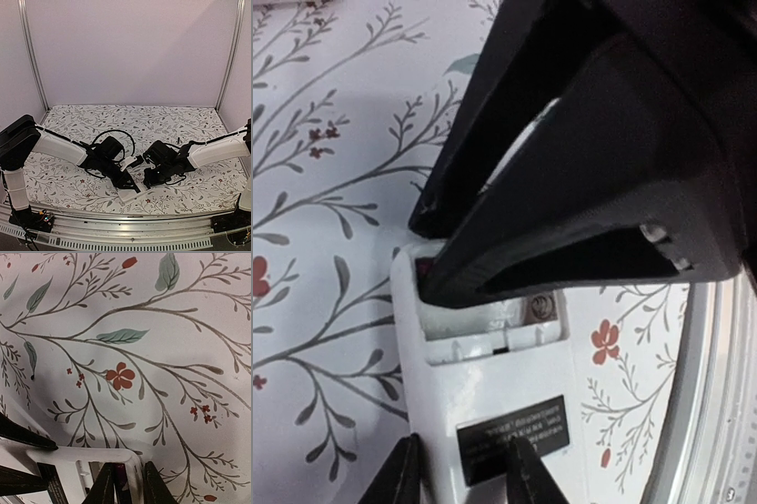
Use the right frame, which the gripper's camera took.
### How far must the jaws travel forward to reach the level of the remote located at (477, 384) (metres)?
About 0.010 metres.

